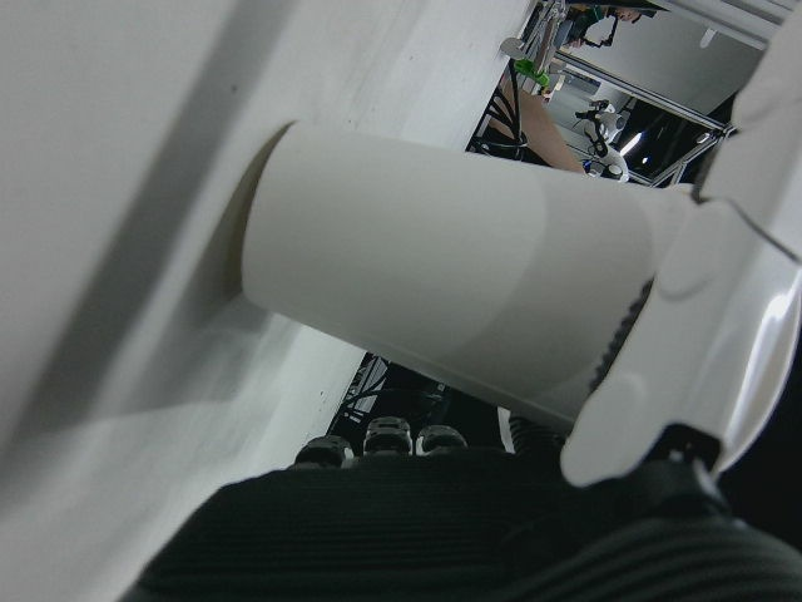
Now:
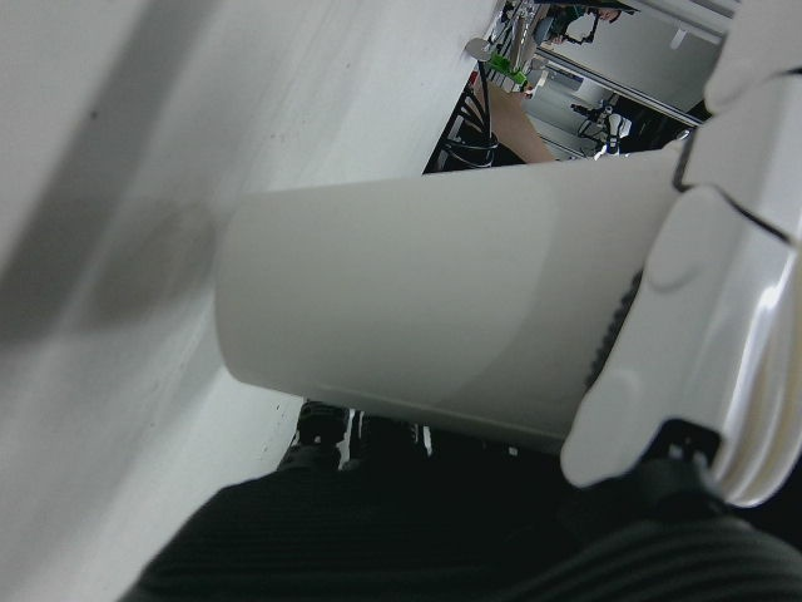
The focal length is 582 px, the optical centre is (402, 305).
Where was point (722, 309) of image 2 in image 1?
moved
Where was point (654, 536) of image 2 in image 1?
on the gripper
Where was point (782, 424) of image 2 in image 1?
out of view
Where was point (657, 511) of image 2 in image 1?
on the gripper
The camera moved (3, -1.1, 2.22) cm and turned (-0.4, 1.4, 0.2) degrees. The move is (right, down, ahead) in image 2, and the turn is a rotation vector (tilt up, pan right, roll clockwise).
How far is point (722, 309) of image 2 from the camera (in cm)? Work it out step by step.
Same point in image 1: it moved, so can't triangulate
Depth: about 6.7 cm
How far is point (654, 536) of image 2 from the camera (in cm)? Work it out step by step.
Same point in image 1: it moves with the camera, so can't triangulate
Depth: about 6.5 cm
